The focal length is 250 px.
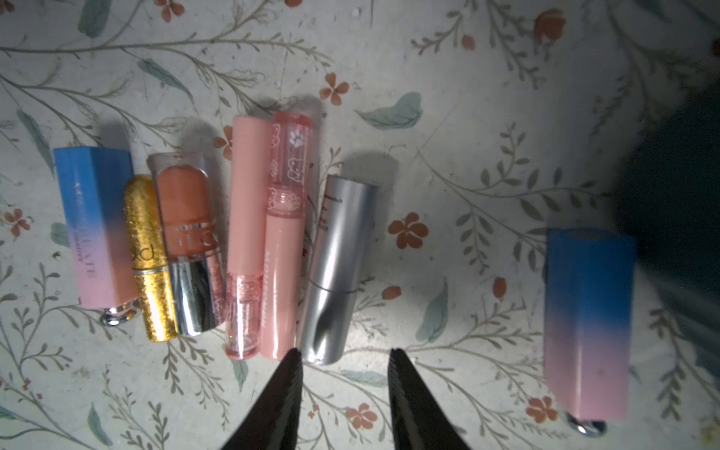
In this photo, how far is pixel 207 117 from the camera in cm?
11.9

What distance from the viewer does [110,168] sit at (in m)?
0.116

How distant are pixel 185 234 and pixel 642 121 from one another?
19.3 centimetres

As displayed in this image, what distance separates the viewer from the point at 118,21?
11.7 cm

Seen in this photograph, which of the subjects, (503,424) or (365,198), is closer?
(365,198)

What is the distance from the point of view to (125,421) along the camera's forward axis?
0.151 metres

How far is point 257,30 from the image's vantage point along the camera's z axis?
0.365 ft

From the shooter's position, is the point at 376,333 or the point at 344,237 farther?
the point at 376,333

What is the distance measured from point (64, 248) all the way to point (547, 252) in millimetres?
246

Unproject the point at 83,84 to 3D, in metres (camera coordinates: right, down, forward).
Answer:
(-0.131, -0.062, 0.124)

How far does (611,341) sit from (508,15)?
0.124 m

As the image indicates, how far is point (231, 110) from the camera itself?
0.118 metres

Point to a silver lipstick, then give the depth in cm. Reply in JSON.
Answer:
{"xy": [339, 269], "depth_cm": 10.2}

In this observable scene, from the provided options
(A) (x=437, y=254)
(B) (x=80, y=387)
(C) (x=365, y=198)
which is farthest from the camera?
(B) (x=80, y=387)

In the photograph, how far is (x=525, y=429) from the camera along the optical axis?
0.409 ft

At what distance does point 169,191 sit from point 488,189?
13.7cm

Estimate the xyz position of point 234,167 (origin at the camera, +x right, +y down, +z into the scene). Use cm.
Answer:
(-4.9, -2.1, 10.7)

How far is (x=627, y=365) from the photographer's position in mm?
96
